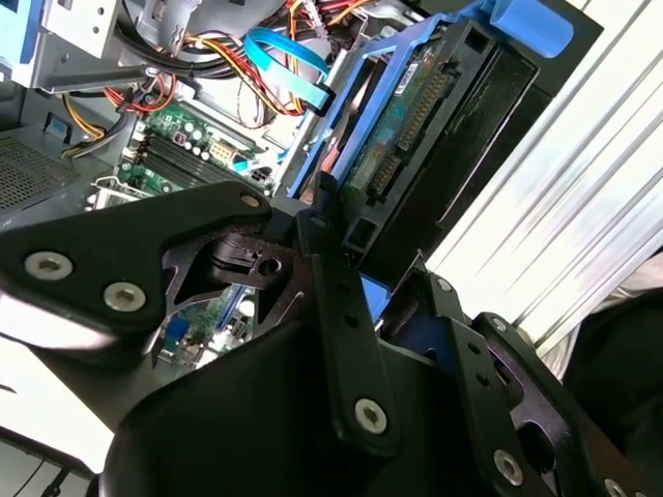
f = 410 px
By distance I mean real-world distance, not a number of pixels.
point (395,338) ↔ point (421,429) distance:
50 mm
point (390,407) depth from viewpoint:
68 mm
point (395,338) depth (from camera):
125 mm
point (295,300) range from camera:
96 mm
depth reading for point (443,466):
71 mm
